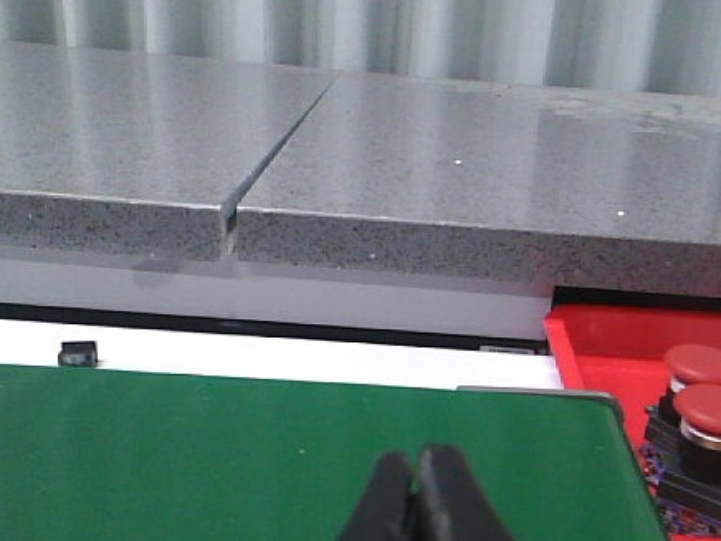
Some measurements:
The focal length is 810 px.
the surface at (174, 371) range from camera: 52.9 centimetres
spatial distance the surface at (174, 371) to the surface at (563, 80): 78.3 centimetres
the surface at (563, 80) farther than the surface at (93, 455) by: 79.1 centimetres
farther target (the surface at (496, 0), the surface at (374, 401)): the surface at (496, 0)
